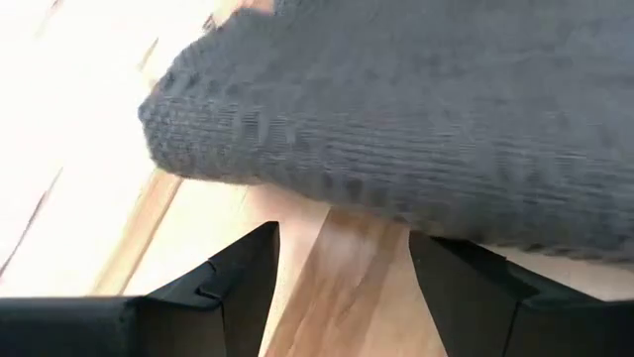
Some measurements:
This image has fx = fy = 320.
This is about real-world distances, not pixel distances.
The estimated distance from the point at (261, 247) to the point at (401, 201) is 3.7 cm.
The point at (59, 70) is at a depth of 18.2 cm.
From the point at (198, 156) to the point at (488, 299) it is 8.4 cm.
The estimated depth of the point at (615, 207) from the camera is 6.8 cm.
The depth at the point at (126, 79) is 17.0 cm.
